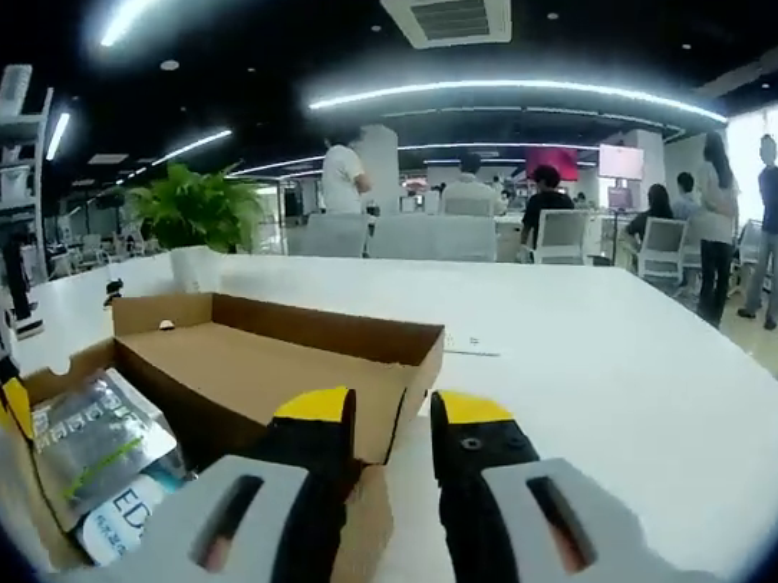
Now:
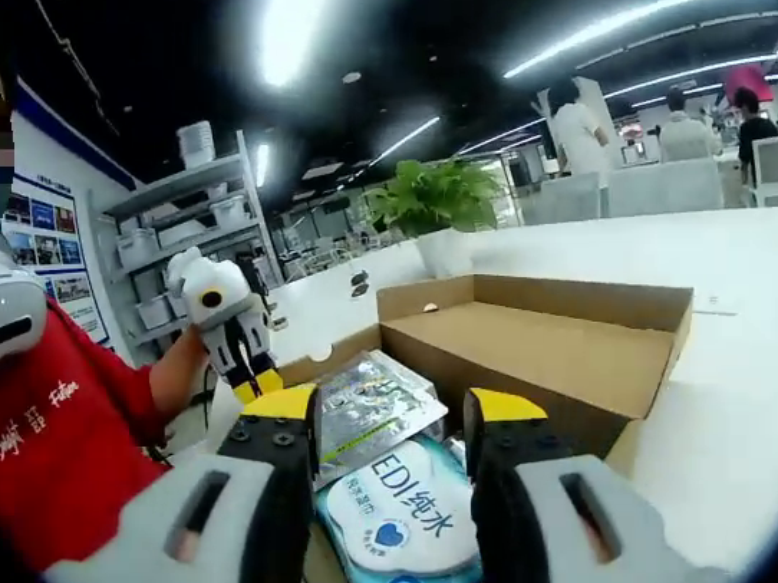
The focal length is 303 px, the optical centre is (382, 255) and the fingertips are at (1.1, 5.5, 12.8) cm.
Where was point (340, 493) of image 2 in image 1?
[93, 530]
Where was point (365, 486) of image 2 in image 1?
[112, 523]
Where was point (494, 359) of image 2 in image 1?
[217, 388]
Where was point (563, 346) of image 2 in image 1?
[300, 379]
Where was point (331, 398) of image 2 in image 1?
[70, 420]
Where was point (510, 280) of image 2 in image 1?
[252, 304]
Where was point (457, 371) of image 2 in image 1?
[181, 399]
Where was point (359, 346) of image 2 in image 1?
[95, 362]
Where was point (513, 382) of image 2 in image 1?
[237, 414]
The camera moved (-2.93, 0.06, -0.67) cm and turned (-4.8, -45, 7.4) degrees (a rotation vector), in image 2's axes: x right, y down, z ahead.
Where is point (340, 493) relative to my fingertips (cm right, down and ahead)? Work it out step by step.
Match in image 1: (93, 530)
Lens distortion: too large to triangulate
Estimated depth ≈ 13.6 cm
Right of the camera ≈ -2.5 cm
Down from the camera ≈ 14.0 cm
From the fingertips = (right, down, depth) - fingertips = (-2.5, 14.0, 13.6) - (1.1, 5.5, 12.8) = (-3.6, 8.5, 0.8) cm
Would closing now pinch that exact spot? no
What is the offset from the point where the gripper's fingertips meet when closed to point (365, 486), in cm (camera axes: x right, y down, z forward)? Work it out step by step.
Match in image 1: (112, 523)
Lens distortion: too large to triangulate
Estimated depth ≈ 13.8 cm
Right of the camera ≈ -1.0 cm
Down from the camera ≈ 13.4 cm
From the fingertips = (right, down, depth) - fingertips = (-1.0, 13.4, 13.8) - (1.1, 5.5, 12.8) = (-2.1, 7.9, 1.0) cm
Would closing now pinch that exact spot? no
